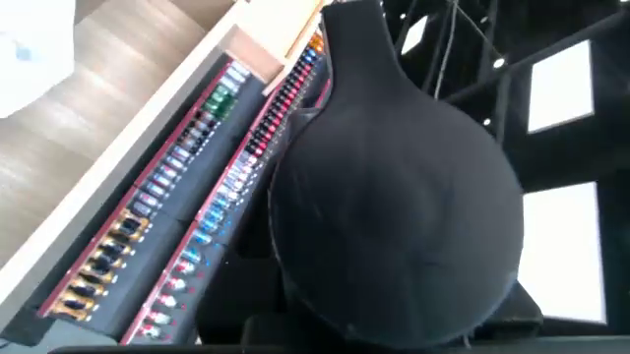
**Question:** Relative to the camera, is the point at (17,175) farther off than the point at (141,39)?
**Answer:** no

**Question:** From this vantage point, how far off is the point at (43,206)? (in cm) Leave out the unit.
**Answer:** 56.7

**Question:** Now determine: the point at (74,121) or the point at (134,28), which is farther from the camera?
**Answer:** point at (134,28)

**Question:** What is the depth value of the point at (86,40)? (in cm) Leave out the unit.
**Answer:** 68.4

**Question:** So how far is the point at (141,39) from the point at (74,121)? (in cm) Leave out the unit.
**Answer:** 25.4

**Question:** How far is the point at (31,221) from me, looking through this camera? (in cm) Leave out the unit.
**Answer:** 55.2

